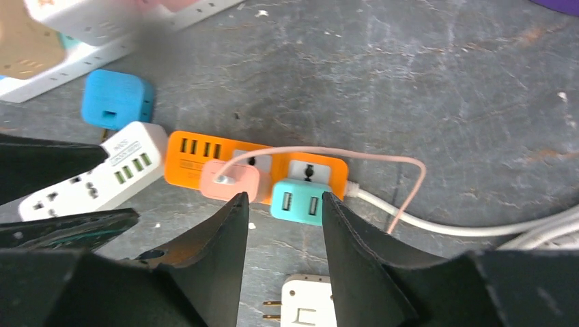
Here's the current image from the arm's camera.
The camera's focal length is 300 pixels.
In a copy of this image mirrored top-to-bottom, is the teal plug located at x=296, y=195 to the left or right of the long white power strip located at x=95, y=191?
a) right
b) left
a
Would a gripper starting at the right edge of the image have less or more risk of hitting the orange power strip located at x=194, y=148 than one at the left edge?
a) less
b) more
a
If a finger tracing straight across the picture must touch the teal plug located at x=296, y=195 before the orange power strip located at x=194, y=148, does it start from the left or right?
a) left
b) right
b
